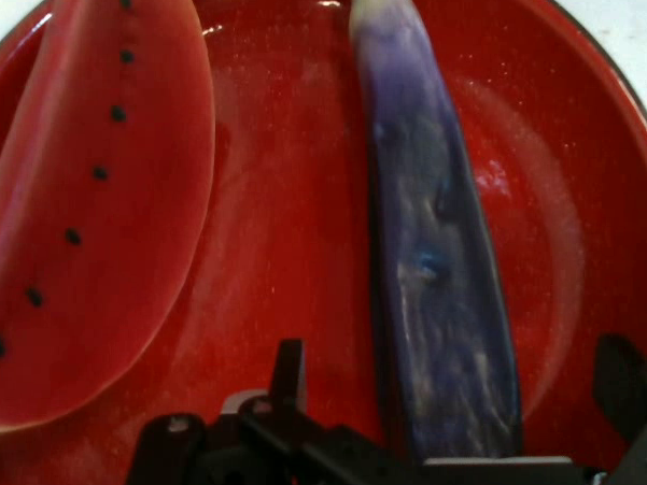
<question>Give the depth of pixel (348, 199) relative to the camera. Measure in cm.</question>
<answer>24.2 centimetres</answer>
<question>Range to pixel (117, 152)? Measure in cm.</question>
<answer>18.8 centimetres</answer>
<question>Which of these two is further from the camera: pixel (55, 239), pixel (459, 199)?</question>
<answer>Pixel (459, 199)</answer>
<question>Order pixel (247, 422) and pixel (422, 413) by distance to the camera: which is closest?</question>
<answer>Pixel (247, 422)</answer>
<question>Not the pixel distance, the real one: how far is pixel (640, 324) from pixel (459, 199)? Measure in cm.</question>
<answer>7.0 centimetres</answer>
